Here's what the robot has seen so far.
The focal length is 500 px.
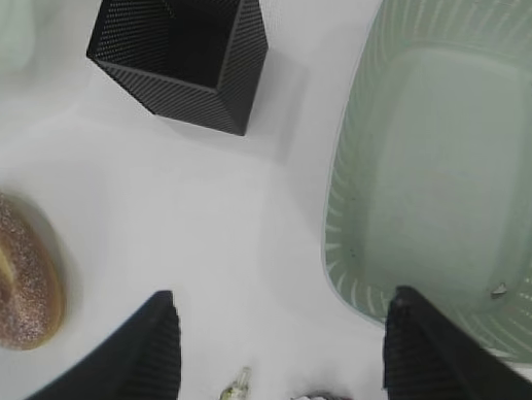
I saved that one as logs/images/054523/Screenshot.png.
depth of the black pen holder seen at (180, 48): 372 mm.
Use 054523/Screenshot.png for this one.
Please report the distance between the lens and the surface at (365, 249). 345 mm.
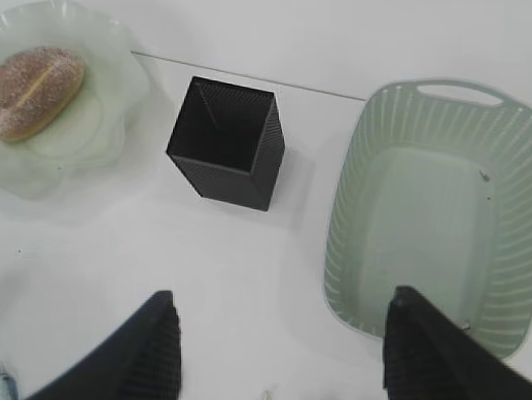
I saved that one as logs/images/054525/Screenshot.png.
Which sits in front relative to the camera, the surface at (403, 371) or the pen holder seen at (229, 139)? The surface at (403, 371).
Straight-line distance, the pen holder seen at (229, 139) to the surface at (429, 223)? 213 mm.
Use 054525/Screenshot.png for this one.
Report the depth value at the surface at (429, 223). 463 mm.
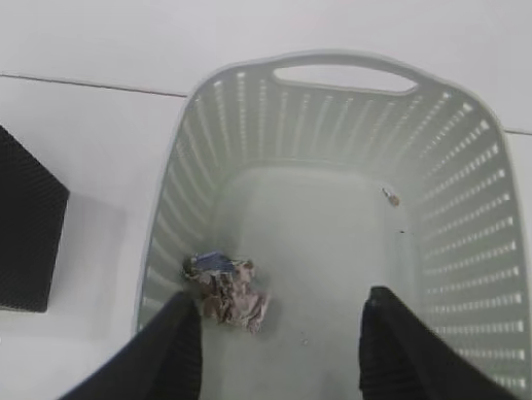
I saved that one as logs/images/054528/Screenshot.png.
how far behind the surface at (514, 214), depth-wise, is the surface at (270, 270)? 74 mm.
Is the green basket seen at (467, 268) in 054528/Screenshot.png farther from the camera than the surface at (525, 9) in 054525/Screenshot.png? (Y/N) N.
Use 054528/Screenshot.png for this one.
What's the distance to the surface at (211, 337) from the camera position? 278 mm.
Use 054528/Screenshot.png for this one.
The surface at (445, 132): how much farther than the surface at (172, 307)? 147 mm.
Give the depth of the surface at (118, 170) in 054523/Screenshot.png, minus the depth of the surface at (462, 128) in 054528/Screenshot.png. 127 mm.
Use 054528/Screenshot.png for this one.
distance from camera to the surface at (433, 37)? 344 mm.
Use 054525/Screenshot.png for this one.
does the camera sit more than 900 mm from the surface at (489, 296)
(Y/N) N.
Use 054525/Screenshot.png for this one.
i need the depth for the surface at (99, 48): 552 mm.
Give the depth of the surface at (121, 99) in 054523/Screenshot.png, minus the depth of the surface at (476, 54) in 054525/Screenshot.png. -134 mm.
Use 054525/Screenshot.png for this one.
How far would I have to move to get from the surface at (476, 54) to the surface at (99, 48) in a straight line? 395 mm.
